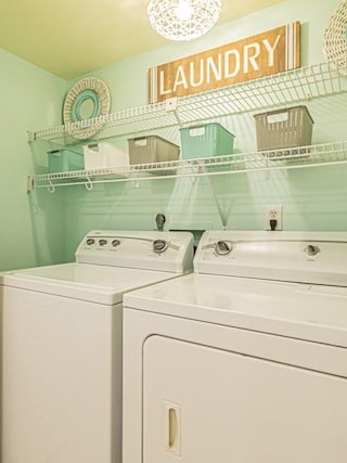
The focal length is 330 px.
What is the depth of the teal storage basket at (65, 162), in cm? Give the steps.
Endpoints: (47, 161), (84, 158)
Physical size ≈ 25.3 cm
Apparent size = √((84 - 47)² + (161 - 158)²) = 37 px
Depth = focal length · physical size / apparent size = 330 · 25.3 / 37 = 225.6 cm
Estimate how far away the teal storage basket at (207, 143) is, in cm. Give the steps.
Endpoints: (180, 143), (234, 137)
Physical size ≈ 27.6 cm
Apparent size = √((234 - 180)² + (143 - 137)²) = 54 px
Depth = focal length · physical size / apparent size = 330 · 27.6 / 54 = 168.7 cm
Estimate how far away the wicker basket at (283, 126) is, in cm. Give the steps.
Endpoints: (255, 130), (314, 123)
Physical size ≈ 26.7 cm
Apparent size = √((314 - 255)² + (130 - 123)²) = 59 px
Depth = focal length · physical size / apparent size = 330 · 26.7 / 59 = 149.3 cm
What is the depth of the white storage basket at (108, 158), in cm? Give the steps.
Endpoints: (83, 157), (127, 153)
Physical size ≈ 27.2 cm
Apparent size = √((127 - 83)² + (157 - 153)²) = 44 px
Depth = focal length · physical size / apparent size = 330 · 27.2 / 44 = 204.0 cm
